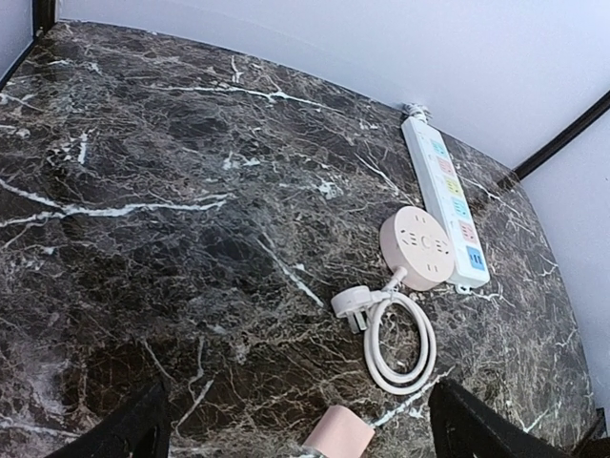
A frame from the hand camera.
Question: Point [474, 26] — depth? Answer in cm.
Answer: 44.9 cm.

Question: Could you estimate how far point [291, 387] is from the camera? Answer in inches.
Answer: The camera is 9.5 in from point [291, 387].

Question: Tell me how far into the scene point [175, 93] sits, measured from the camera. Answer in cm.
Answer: Depth: 34.5 cm.

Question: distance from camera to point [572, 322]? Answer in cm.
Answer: I'd say 56.2 cm.

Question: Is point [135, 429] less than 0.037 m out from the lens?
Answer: no

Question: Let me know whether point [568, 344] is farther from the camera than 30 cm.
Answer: yes

